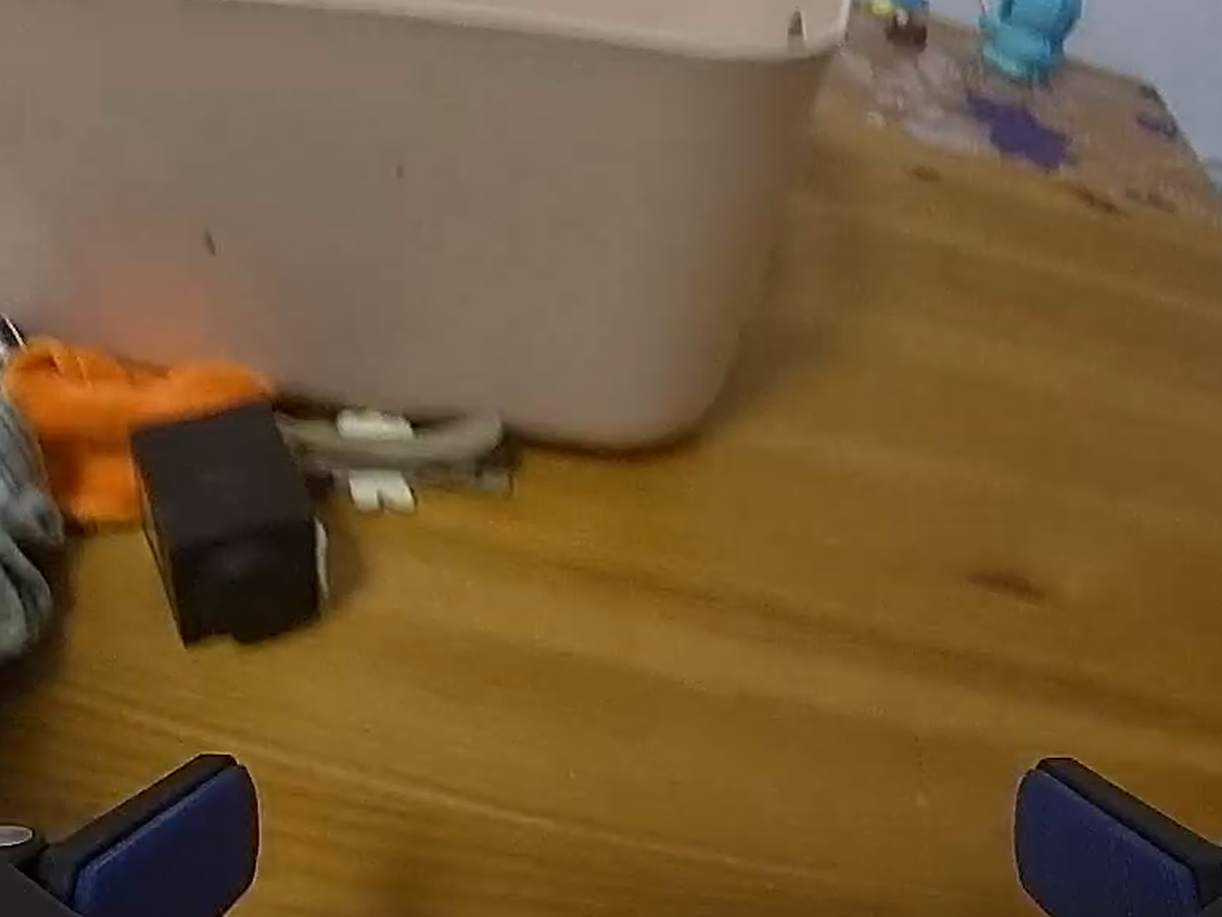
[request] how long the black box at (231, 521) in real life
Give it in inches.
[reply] 2.0 inches
